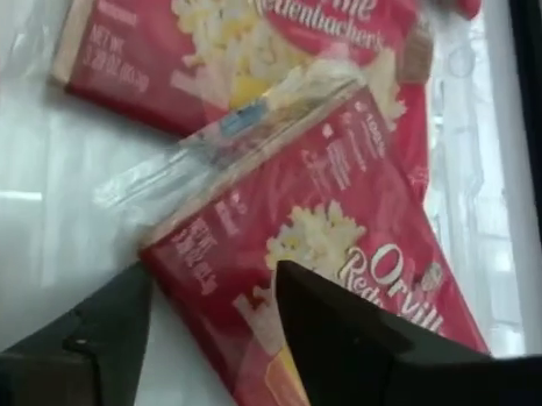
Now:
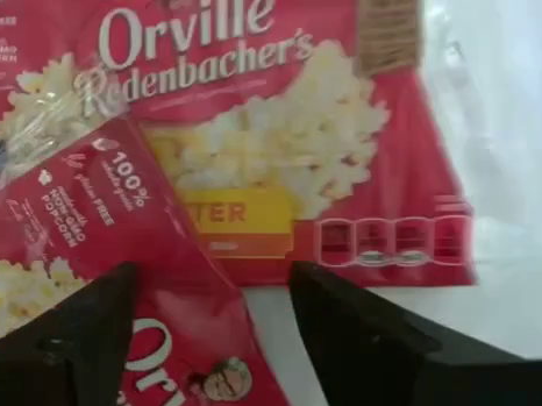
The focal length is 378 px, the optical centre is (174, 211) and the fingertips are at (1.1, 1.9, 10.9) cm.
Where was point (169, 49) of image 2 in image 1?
out of view
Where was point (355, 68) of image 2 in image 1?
[395, 73]
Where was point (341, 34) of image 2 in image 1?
[396, 48]
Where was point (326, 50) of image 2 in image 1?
[387, 53]
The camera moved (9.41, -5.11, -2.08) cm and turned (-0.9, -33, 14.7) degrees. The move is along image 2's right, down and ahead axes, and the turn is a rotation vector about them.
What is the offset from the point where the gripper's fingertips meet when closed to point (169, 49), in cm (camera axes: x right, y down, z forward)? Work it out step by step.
In image 1: out of view, so can't triangulate
Estimated depth ~ 10.9 cm
Right of the camera = (x - centre x) * depth / focal length = (169 - 174) * 10.9 / 378 = -0.1 cm
Down from the camera = (y - centre y) * depth / focal length = (49 - 211) * 10.9 / 378 = -4.7 cm
From the fingertips = (right, down, depth) - fingertips = (-0.1, -4.7, 10.9) - (1.1, 1.9, 10.9) = (-1.2, -6.6, 0.0) cm
If I closed now, would that point be between the fingertips? no
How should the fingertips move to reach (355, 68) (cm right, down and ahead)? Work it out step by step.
In image 1: (395, 73)
Lens distortion: small
Corrected for the turn = (395, 73) rotated by (0.9, 33, -14.7) degrees = (813, -190)
Disparity in x = 813 - 355 = 458 px
Pixels from centre = 813 - 174 = 639 px
Depth = (focal length * move right - pixels from centre * move ahead) / disparity = (378 * 9.41 - 639 * (-2.08)) / 458 = (3556.98 - (-1329.12)) / 458 = 4886.1 / 458 = 10.7 cm
Right of the camera = (x - centre x) * depth / focal length = (355 - 174) * 10.7 / 378 = 5.1 cm
Down from the camera = (y - centre y) * depth / focal length = (68 - 211) * 10.7 / 378 = -4.0 cm
From the fingertips = (right, down, depth) - fingertips = (5.1, -4.0, 10.7) - (1.1, 1.9, 10.9) = (4.0, -5.9, -0.2) cm
If I closed now, would that point be between the fingertips? no
